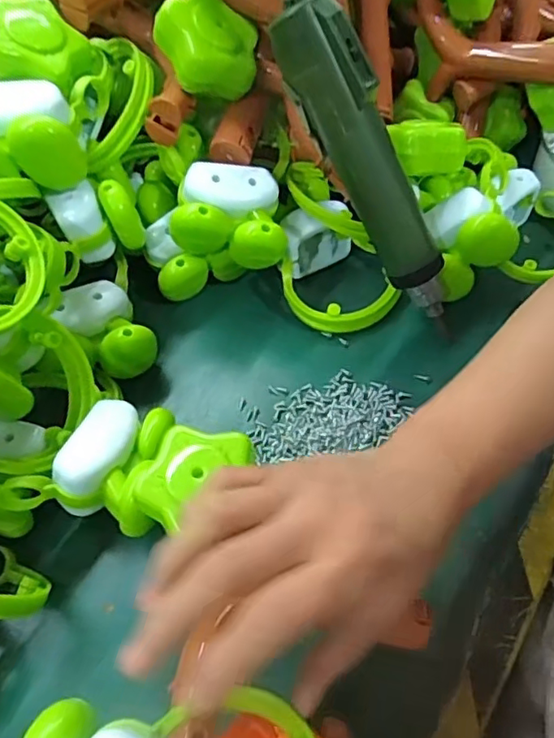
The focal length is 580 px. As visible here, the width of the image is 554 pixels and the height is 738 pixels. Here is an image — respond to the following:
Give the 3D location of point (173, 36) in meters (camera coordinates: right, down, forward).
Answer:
(-0.065, -0.216, 0.398)

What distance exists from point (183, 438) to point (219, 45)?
262 mm

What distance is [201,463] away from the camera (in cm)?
31.9

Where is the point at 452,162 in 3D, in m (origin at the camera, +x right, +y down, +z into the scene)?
(0.136, -0.156, 0.439)

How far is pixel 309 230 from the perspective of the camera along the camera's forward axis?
0.470m

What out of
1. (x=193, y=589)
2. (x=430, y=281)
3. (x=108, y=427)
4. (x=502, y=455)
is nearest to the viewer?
(x=193, y=589)

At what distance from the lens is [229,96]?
1.387 ft

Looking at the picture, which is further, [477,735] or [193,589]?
[477,735]

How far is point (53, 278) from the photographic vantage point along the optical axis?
40.6 centimetres

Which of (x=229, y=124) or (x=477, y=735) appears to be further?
(x=229, y=124)

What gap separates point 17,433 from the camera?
0.380 metres

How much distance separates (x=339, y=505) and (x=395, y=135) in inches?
12.43

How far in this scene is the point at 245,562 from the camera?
0.219 metres

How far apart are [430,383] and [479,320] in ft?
0.279

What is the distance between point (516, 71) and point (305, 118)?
0.193 m

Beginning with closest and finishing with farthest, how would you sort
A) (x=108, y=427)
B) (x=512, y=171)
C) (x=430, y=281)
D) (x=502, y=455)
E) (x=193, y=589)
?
(x=193, y=589) → (x=502, y=455) → (x=108, y=427) → (x=430, y=281) → (x=512, y=171)

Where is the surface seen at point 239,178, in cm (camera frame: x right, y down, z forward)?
(-2.5, -13.7, 43.0)

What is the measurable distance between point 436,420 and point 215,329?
0.791ft

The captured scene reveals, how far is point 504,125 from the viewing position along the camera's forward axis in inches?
20.62

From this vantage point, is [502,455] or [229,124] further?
[229,124]

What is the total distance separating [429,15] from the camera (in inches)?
18.94

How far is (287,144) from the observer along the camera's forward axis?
0.467 meters

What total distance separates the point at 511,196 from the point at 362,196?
17.1 cm
